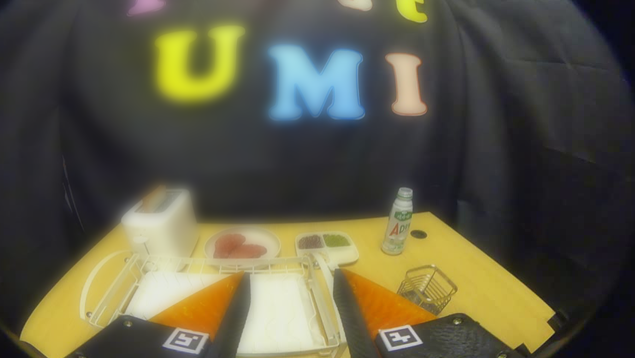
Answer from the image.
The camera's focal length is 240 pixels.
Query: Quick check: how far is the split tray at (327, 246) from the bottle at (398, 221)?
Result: Roughly 195 mm
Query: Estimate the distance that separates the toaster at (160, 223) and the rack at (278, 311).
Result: Roughly 298 mm
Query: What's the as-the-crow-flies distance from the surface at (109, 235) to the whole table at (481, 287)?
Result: Roughly 1018 mm
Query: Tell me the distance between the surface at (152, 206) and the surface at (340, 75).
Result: Roughly 766 mm
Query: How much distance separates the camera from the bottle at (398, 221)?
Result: Roughly 549 mm
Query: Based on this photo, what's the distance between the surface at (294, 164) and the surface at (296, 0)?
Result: Roughly 741 mm
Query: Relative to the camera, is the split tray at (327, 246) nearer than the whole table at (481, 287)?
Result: No
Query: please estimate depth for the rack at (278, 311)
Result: Roughly 368 mm
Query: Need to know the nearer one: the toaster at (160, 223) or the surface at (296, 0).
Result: The toaster at (160, 223)
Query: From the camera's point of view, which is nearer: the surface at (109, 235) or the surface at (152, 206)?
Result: The surface at (152, 206)
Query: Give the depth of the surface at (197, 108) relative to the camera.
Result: Roughly 682 mm
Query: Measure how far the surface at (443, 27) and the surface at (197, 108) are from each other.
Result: Roughly 1205 mm
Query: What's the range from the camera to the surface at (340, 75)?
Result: Roughly 807 mm
